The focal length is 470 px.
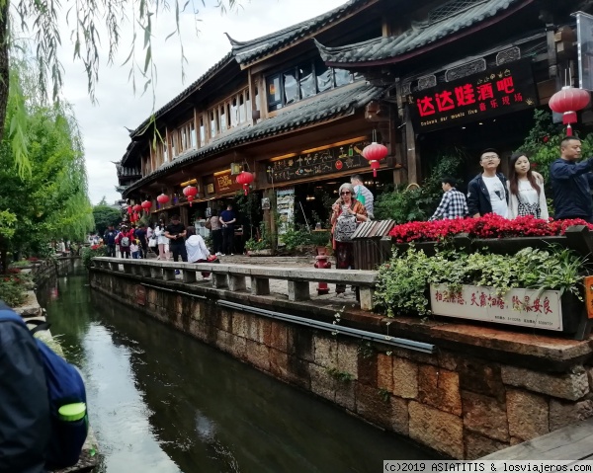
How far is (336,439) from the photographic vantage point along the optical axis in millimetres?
4836

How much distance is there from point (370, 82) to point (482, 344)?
813cm

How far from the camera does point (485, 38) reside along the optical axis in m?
8.15

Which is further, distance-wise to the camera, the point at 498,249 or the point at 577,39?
the point at 577,39

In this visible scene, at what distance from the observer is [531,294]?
3.46 meters

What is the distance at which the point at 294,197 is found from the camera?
43.0 ft

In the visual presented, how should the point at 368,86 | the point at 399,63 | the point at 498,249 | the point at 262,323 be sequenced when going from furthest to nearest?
1. the point at 368,86
2. the point at 399,63
3. the point at 262,323
4. the point at 498,249

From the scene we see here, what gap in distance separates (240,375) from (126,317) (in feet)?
24.1

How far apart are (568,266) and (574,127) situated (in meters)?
5.75

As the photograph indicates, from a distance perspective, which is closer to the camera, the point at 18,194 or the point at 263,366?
the point at 263,366

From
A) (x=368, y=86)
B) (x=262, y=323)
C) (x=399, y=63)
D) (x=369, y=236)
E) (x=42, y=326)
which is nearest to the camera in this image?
(x=42, y=326)

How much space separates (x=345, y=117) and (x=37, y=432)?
359 inches

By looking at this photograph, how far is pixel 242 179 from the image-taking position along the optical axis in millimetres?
13281

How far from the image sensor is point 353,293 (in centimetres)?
632

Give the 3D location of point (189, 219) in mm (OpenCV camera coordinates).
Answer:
(-4702, -737, 20547)

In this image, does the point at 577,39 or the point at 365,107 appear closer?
the point at 577,39

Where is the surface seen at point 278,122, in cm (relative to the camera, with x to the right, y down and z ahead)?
(-50, -308, 1270)

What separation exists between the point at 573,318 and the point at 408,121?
6692mm

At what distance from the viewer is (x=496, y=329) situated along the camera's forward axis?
376 cm

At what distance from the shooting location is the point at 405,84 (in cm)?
915

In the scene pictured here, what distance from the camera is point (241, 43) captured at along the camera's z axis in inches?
604

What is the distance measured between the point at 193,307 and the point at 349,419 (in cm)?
530

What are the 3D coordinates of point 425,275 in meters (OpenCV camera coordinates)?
(1.17, 0.36, 4.27)
